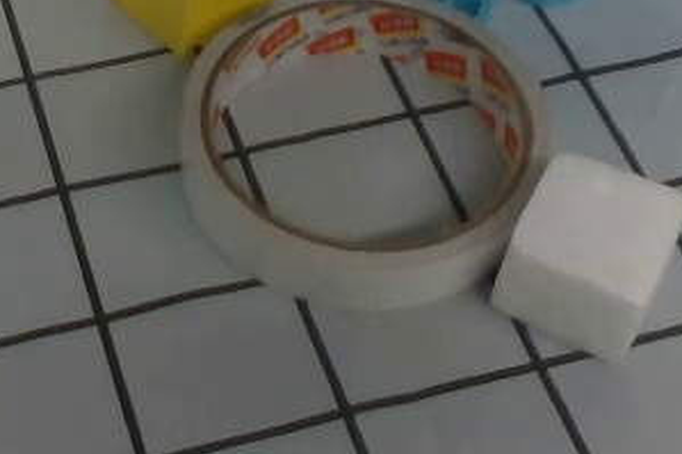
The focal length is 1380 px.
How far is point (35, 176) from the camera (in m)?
0.375
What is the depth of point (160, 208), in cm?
36.9
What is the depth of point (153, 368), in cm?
33.9
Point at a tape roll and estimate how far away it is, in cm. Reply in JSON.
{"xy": [384, 274], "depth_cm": 33.8}
